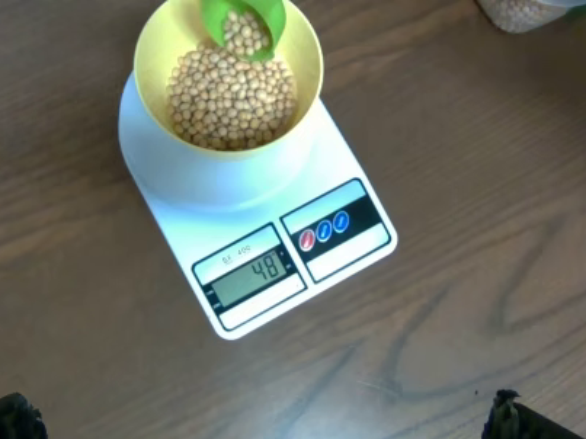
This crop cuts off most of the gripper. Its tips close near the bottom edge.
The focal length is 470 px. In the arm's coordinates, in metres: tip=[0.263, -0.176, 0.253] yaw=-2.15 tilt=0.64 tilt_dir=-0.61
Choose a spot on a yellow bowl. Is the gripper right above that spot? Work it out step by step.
Yellow bowl: pixel (173, 31)
Going straight down, the gripper lands at: (255, 371)
Offset right in the picture ≈ -0.059 m
Offset up in the picture ≈ 0.227 m
Picture right, in the arm's axes = (cos(yaw), sin(yaw)) = (cos(-2.15), sin(-2.15)) = (-0.547, -0.837)
Picture up, in the arm's axes = (-sin(yaw), cos(yaw)) = (0.837, -0.547)
Move = offset right × picture right + offset up × picture up = -0.059 × (-0.547, -0.837) + 0.227 × (0.837, -0.547) = (0.222, -0.075) m
Goal = tip + move = (0.263, -0.176) + (0.222, -0.075) = (0.485, -0.251) m
Length of the move = √(0.222² + (-0.075)²) = 0.234 m
Lined up (within 0.02 m)? 0.234 ≥ 0.02, so no
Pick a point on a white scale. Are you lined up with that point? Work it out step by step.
White scale: pixel (265, 255)
Going straight down, the gripper lands at: (255, 371)
Offset right in the picture ≈ 0.006 m
Offset up in the picture ≈ 0.083 m
Picture right, in the arm's axes = (cos(yaw), sin(yaw)) = (cos(-2.15), sin(-2.15)) = (-0.547, -0.837)
Picture up, in the arm's axes = (-sin(yaw), cos(yaw)) = (0.837, -0.547)
Move = offset right × picture right + offset up × picture up = 0.006 × (-0.547, -0.837) + 0.083 × (0.837, -0.547) = (0.066, -0.050) m
Goal = tip + move = (0.263, -0.176) + (0.066, -0.050) = (0.329, -0.226) m
Length of the move = √(0.066² + (-0.050)²) = 0.083 m
Lined up (within 0.02 m)? 0.083 ≥ 0.02, so no
